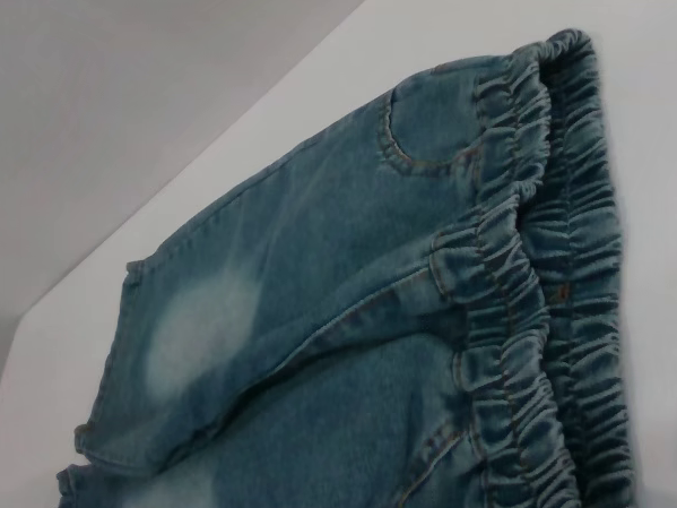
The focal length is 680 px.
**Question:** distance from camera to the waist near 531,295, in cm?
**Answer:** Its depth is about 27.4 centimeters.

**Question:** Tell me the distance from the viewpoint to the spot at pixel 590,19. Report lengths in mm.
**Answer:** 320 millimeters, roughly.

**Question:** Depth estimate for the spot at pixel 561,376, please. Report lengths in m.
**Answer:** 0.259 meters from the camera.

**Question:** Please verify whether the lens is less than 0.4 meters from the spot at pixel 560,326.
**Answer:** Yes.

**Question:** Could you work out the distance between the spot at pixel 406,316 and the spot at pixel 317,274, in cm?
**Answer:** That's roughly 9.7 centimeters.

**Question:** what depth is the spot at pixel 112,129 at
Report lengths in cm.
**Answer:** Approximately 63.4 centimeters.

